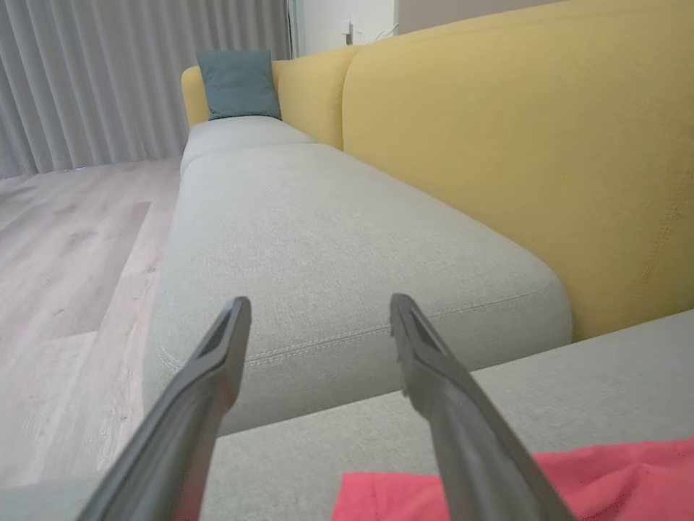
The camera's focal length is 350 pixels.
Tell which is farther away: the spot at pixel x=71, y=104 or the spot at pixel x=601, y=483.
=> the spot at pixel x=71, y=104
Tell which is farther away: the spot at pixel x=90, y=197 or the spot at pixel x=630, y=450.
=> the spot at pixel x=90, y=197
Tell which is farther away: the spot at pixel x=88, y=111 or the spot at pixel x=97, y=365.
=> the spot at pixel x=88, y=111
